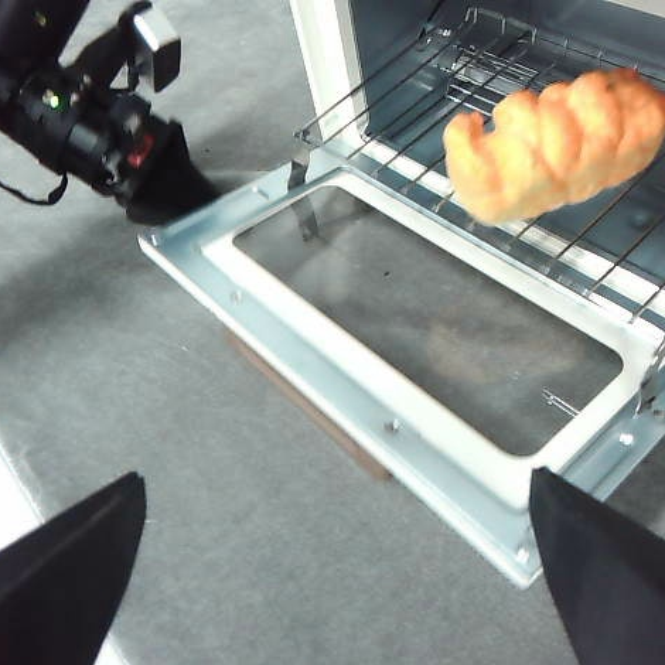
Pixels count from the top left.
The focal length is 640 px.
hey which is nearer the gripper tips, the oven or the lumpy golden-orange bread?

the lumpy golden-orange bread

